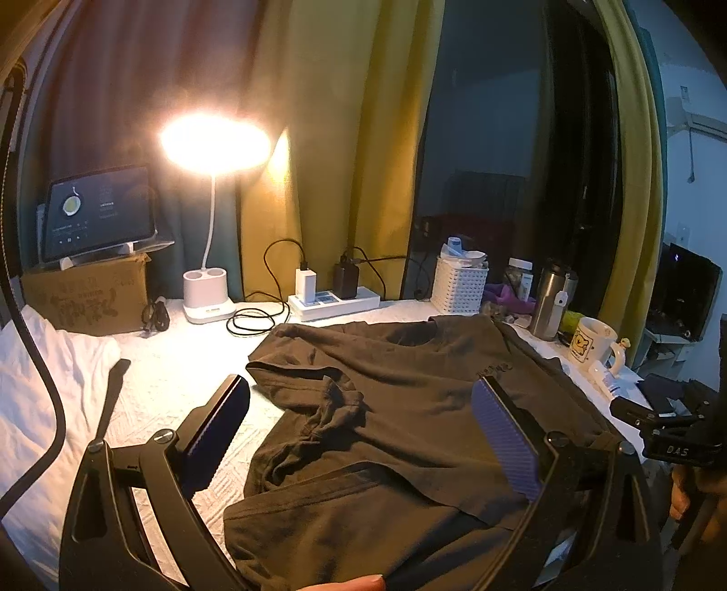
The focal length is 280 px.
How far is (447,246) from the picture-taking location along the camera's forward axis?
0.564 meters

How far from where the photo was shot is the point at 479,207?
0.737 metres

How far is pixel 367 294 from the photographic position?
1.977 feet

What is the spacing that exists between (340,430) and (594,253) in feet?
3.641

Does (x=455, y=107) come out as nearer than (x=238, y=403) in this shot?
No

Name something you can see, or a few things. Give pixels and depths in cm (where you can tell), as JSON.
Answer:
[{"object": "lit lamp", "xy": [212, 273], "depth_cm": 49.2}, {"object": "cardboard box", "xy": [86, 296]}]

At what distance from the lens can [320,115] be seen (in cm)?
40.7

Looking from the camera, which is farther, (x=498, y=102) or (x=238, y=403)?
(x=498, y=102)

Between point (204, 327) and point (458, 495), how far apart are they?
455 mm

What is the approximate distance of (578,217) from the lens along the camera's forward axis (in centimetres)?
80.8

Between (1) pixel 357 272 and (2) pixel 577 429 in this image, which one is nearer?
(2) pixel 577 429

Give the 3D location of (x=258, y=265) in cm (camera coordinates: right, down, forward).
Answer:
(-20.6, -7.2, 53.1)

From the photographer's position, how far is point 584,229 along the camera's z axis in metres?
0.794

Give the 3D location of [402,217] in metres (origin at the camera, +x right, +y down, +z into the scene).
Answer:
(0.082, -0.166, 0.530)

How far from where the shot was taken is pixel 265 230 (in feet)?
1.614

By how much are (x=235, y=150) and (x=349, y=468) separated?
1.521ft

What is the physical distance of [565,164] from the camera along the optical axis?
2.687ft

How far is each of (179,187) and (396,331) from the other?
46.9 cm
